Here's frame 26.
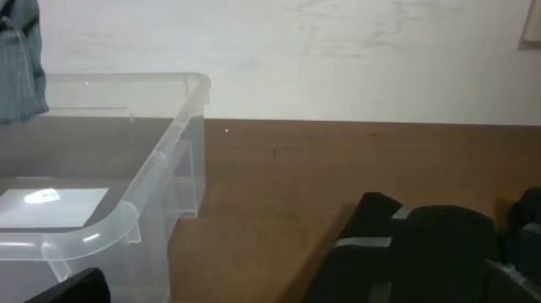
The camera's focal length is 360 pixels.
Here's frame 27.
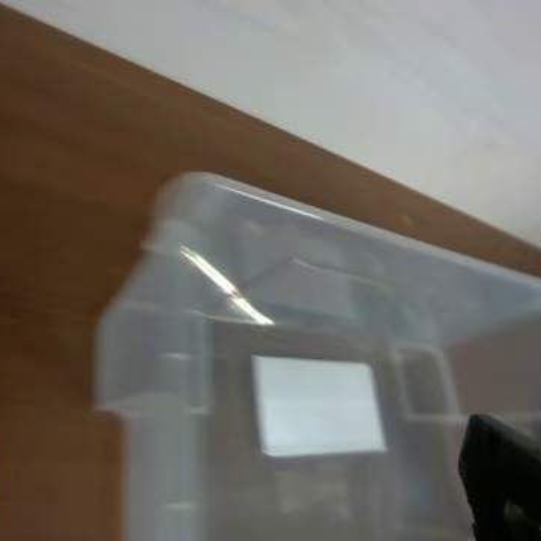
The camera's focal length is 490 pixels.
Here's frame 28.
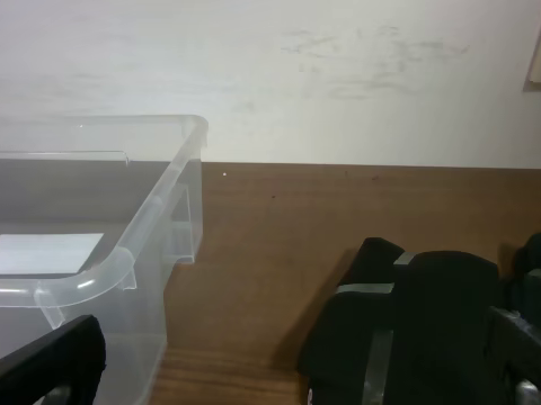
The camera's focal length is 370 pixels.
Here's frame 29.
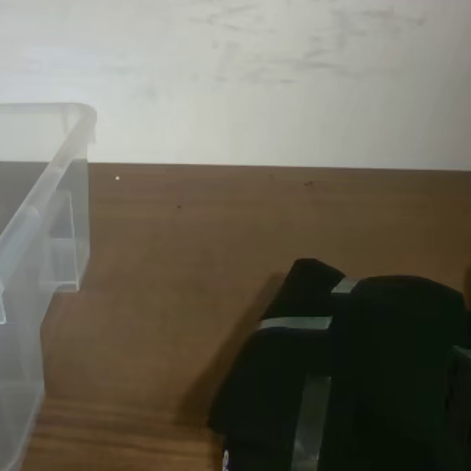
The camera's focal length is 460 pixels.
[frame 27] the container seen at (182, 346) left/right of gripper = left
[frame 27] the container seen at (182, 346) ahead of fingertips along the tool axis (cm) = 8
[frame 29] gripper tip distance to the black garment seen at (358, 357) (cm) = 20
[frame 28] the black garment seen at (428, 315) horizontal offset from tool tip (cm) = right 11
